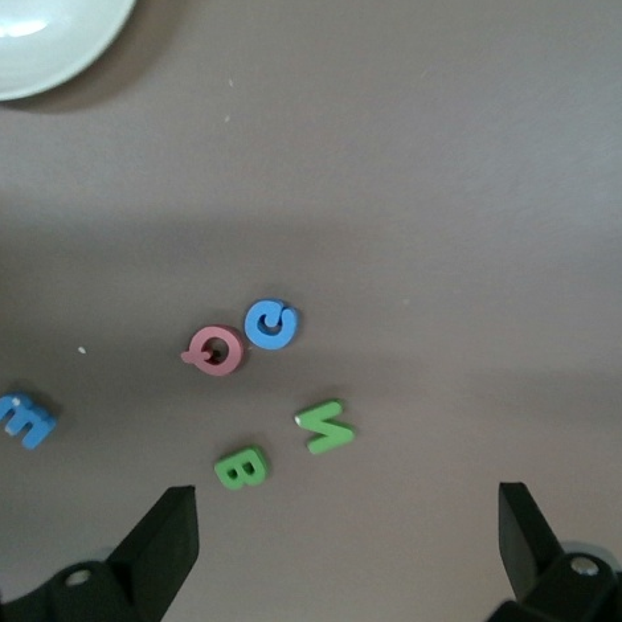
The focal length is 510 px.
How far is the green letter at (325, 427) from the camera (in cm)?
35.1
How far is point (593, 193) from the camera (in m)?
0.315
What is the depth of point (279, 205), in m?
0.315
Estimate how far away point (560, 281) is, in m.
0.326
